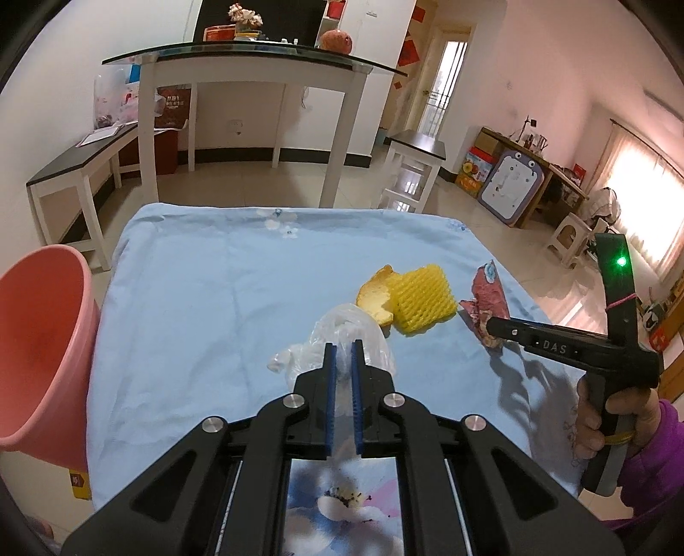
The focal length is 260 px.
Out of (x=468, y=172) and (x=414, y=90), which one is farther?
(x=414, y=90)

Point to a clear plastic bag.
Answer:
[342,338]

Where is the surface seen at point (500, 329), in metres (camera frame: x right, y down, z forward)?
(0.149, 0.045, 0.215)

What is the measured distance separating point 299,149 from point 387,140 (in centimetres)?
166.4

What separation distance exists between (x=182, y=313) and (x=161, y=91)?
1.718m

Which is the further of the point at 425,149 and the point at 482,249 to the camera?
the point at 425,149

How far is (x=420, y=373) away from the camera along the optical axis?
0.669 feet

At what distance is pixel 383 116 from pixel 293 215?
332.0 centimetres

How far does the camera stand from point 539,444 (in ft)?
0.512

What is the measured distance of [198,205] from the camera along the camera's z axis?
117.4cm

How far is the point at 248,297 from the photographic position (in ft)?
0.728

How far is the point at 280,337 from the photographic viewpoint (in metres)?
0.202

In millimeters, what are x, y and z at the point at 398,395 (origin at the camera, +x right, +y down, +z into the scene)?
(18, 37, 79)

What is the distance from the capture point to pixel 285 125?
1603 millimetres

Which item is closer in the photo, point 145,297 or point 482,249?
point 145,297

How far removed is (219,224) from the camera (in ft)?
0.900

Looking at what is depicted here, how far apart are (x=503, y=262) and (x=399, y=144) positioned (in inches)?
40.78

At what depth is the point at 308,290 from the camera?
0.247 metres
